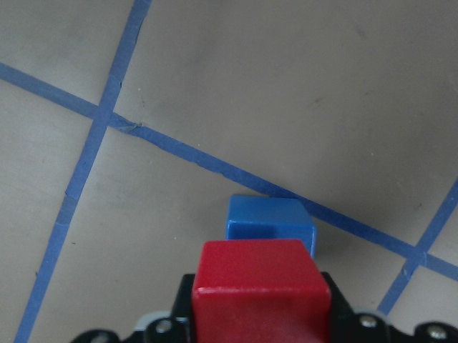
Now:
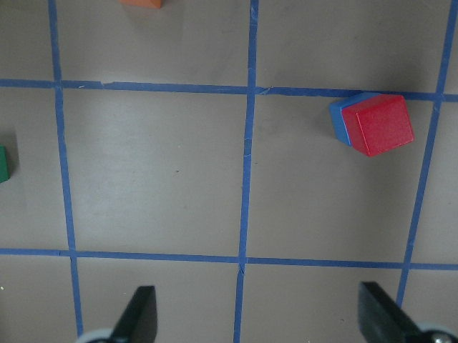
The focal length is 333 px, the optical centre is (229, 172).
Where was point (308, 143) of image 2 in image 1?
[175, 246]
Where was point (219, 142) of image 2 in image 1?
[18, 182]
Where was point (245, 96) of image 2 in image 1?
[89, 121]
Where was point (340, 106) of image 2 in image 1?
[231, 219]
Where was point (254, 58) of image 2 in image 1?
[125, 60]
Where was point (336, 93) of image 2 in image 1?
[251, 181]
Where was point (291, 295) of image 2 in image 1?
out of view
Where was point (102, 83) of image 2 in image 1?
out of view
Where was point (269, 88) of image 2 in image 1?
[135, 126]
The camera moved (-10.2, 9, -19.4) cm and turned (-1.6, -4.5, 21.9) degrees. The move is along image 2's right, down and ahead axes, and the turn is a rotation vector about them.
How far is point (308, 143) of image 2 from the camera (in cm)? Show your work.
Match in image 1: (175, 246)
Lens distortion: small
Corrected for the turn = (175, 246) rotated by (1.6, 4.5, -21.9) degrees = (230, 246)
Shift in y = 246 - 143 = 103 px
Pixels from centre = 246 - 172 = 74 px
Depth = (focal length × move down - pixels from centre × move ahead) / shift = (333 × 9 - 74 × (-19.4)) / 103 = (2997 - (-1435.6)) / 103 = 4432.6 / 103 = 43.0 cm
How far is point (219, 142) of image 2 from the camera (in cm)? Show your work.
Match in image 1: (18, 182)
Lens distortion: small
Corrected for the turn = (18, 182) rotated by (1.6, 4.5, -21.9) degrees = (69, 242)
Shift in x = 69 - 219 = -150 px
Pixels from centre = 69 - 229 = -160 px
Depth = (focal length × move right - pixels from centre × move ahead) / shift = (333 × (-10.2) - (-160) × (-19.4)) / (-150) = (-3396.6 - 3104) / (-150) = -6500.6 / (-150) = 43.3 cm
